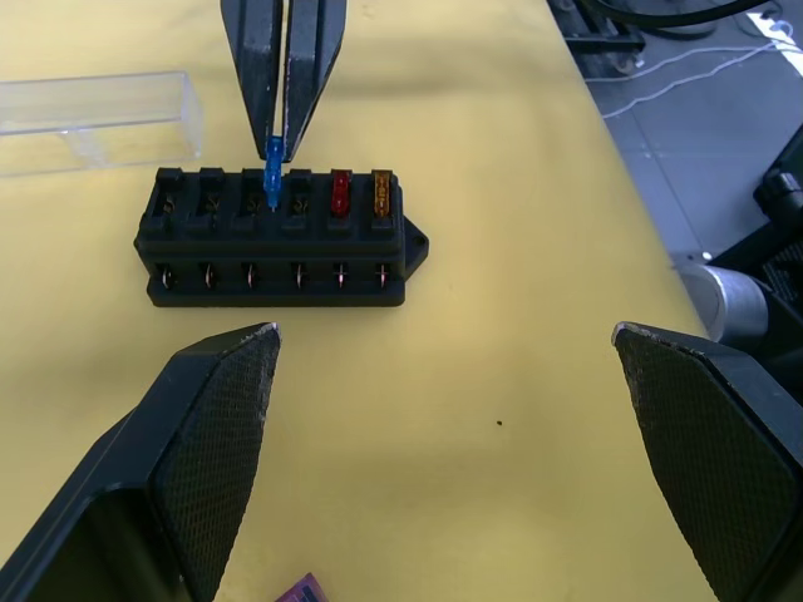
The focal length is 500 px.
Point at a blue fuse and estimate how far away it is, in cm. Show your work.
Location: (274, 151)
Endpoints: (270, 208), (275, 136)
Size in the image = sqrt((275 - 270)^2 + (208 - 136)^2) = 72 px
Actual size ≈ 2.1 cm
Distance = focal length * actual size / size in the image = 500 * 2.1 / 72 = 14.6 cm
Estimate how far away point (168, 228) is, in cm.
16.7
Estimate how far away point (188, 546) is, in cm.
6.2
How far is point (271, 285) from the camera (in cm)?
17.9
